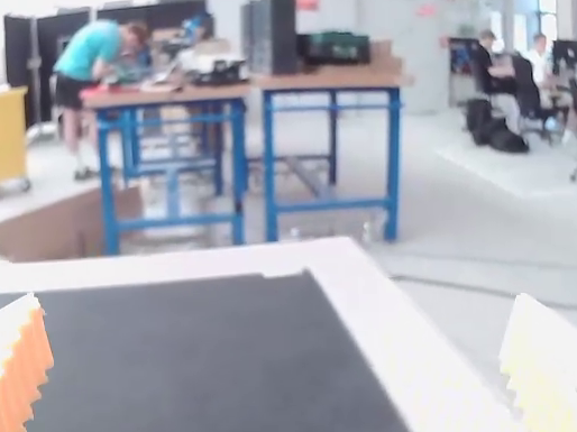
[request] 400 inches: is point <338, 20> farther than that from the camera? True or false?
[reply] false
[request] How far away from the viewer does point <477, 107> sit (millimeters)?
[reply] 6817 millimeters
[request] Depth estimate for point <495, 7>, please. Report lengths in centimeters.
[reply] 775.7 centimeters
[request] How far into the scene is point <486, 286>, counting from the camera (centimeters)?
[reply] 299.7 centimeters
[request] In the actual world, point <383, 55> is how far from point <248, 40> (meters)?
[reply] 0.780 meters
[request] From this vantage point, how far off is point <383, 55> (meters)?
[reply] 3.356 meters
